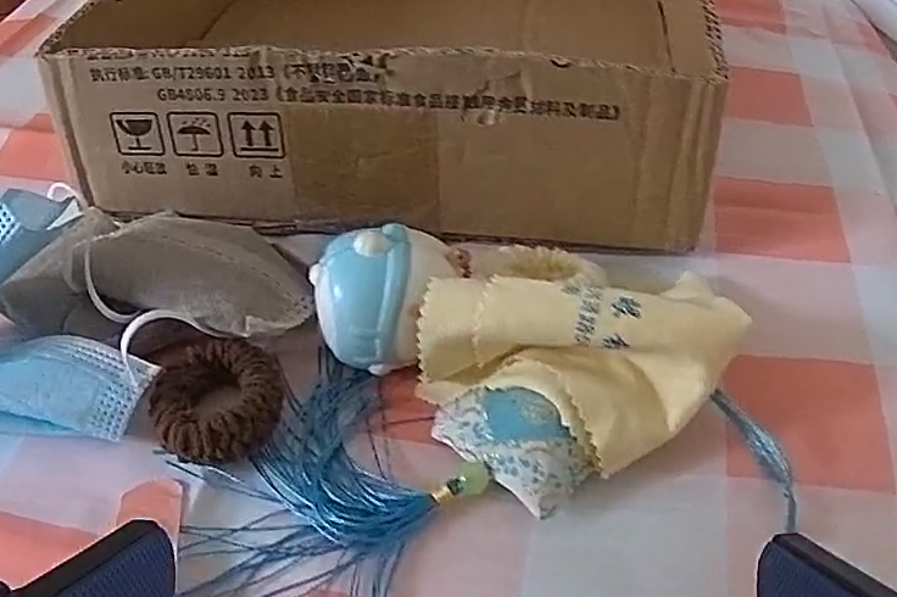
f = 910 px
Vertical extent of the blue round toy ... 43 millimetres
